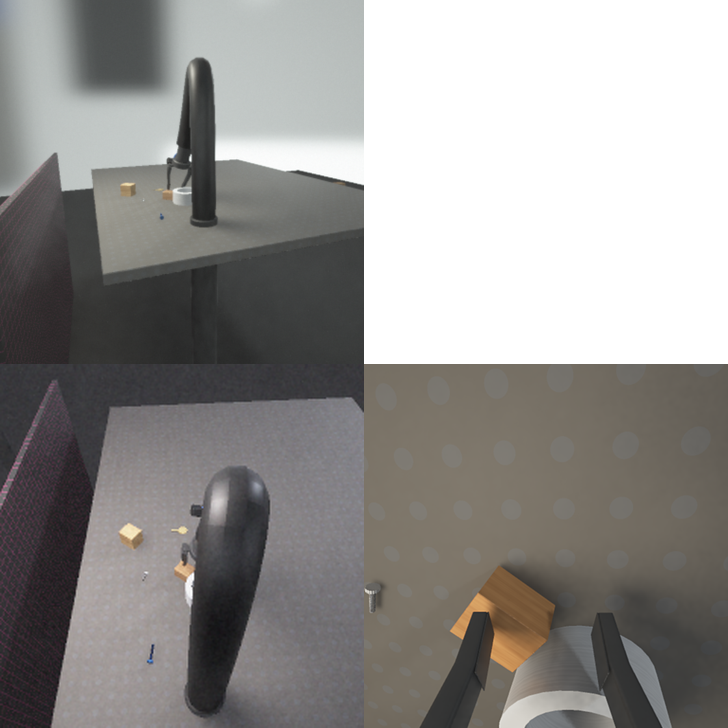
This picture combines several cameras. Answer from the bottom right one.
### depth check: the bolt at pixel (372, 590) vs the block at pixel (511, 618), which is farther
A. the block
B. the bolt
B

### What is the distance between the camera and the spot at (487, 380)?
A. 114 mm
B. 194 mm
A

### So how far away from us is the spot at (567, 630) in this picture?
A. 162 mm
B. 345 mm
A

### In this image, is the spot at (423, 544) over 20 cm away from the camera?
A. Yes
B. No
B

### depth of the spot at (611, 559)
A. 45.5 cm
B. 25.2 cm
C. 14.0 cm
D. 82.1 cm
C

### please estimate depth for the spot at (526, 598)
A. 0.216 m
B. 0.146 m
B

